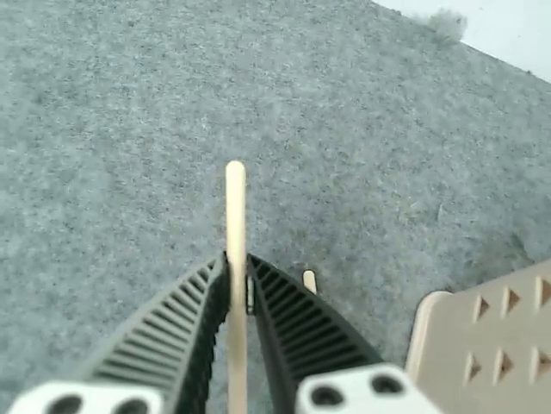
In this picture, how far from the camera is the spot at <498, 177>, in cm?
26.1
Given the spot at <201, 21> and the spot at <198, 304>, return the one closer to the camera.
spot at <198, 304>
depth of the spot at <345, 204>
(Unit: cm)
23.0
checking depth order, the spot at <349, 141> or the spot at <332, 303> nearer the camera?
spot at <332, 303>
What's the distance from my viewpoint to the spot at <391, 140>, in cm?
25.8
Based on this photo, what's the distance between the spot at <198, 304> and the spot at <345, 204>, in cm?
14.6
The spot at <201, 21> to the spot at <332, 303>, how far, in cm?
20.7
